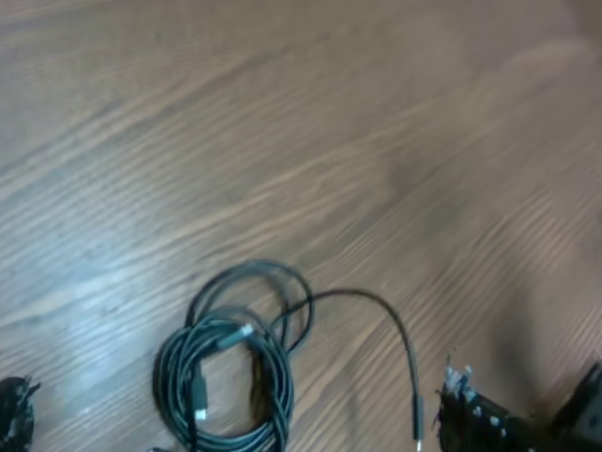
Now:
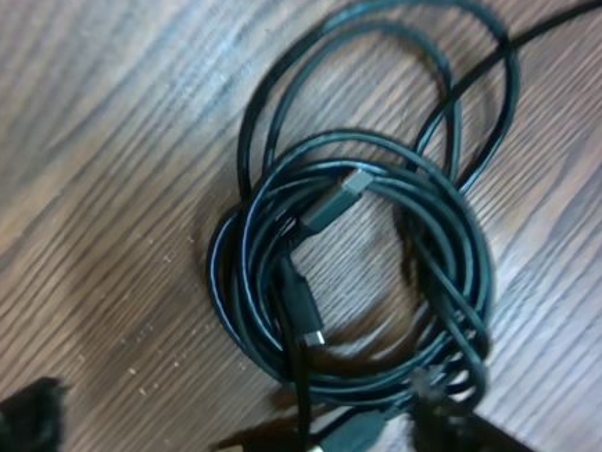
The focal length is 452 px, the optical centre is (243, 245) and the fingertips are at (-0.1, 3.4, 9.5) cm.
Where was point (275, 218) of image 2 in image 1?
[202, 339]
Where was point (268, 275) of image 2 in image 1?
[190, 370]
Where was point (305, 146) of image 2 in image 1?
[224, 310]
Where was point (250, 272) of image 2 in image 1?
[182, 364]
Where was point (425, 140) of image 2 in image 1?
[273, 328]
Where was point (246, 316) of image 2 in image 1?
[172, 389]
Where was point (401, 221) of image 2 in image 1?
[257, 362]
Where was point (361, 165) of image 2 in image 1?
[249, 324]
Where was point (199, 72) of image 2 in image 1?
[183, 265]
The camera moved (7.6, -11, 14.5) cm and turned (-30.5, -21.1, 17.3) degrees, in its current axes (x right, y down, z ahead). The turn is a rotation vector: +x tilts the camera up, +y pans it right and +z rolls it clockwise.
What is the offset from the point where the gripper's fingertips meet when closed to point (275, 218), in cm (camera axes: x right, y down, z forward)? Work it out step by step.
In image 1: (202, 339)
Lens distortion: small
Corrected for the turn = (202, 339) rotated by (30.5, 21.1, -17.3) degrees = (368, 72)
Parallax in y = 72 - 218 = -146 px
Pixels from centre = 72 - 245 = -173 px
Depth = (focal length * move down - pixels from centre * move ahead) / parallax = (452 * (-11) - (-173) * 14.5) / (-146) = (-4972 - (-2508.5)) / (-146) = -2463.5 / (-146) = 16.9 cm
Right of the camera = (x - centre x) * depth / focal length = (275 - 243) * 16.9 / 452 = 1.2 cm
Down from the camera = (y - centre y) * depth / focal length = (218 - 245) * 16.9 / 452 = -1.0 cm
Offset = (right, down, depth) - fingertips = (1.2, -1.0, 16.9) - (-0.1, 3.4, 9.5) = (1.3, -4.4, 7.4) cm
Would the fingertips close on that exact spot? no
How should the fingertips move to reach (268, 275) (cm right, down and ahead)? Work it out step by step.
In image 1: (190, 370)
Lens distortion: small
Corrected for the turn = (190, 370) rotated by (30.5, 21.1, -17.3) degrees = (364, 108)
Parallax in y = 108 - 275 = -167 px
Pixels from centre = 108 - 245 = -137 px
Depth = (focal length * move down - pixels from centre * move ahead) / parallax = (452 * (-11) - (-137) * 14.5) / (-167) = (-4972 - (-1986.5)) / (-167) = -2985.5 / (-167) = 17.9 cm
Right of the camera = (x - centre x) * depth / focal length = (268 - 243) * 17.9 / 452 = 1.0 cm
Down from the camera = (y - centre y) * depth / focal length = (275 - 245) * 17.9 / 452 = 1.2 cm
Offset = (right, down, depth) - fingertips = (1.0, 1.2, 17.9) - (-0.1, 3.4, 9.5) = (1.1, -2.2, 8.4) cm
Would the fingertips close on that exact spot? no
